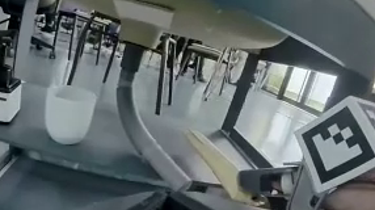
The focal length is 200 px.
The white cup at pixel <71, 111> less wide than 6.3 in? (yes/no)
yes
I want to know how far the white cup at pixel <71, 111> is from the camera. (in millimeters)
284 mm
